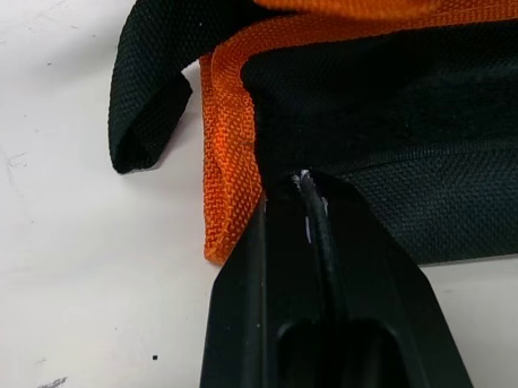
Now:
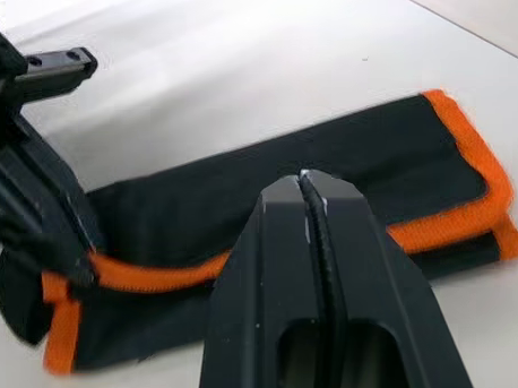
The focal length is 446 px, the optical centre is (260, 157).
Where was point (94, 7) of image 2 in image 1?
out of view
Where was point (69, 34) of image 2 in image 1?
out of view
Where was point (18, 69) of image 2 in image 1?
out of view
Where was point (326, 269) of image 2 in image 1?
on the gripper
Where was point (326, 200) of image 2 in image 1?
on the gripper
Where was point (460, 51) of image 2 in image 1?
out of view
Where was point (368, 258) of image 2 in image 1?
on the gripper
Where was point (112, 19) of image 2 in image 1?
out of view
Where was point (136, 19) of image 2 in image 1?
out of view
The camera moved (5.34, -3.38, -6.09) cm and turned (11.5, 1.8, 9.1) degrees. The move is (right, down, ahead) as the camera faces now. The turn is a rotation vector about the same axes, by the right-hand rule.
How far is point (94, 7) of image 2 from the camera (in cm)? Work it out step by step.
Same point in image 1: out of view, so can't triangulate
Depth by eye ~ 33.0 cm
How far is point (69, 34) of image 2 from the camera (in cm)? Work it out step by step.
Same point in image 1: out of view, so can't triangulate
Depth by eye ~ 31.0 cm
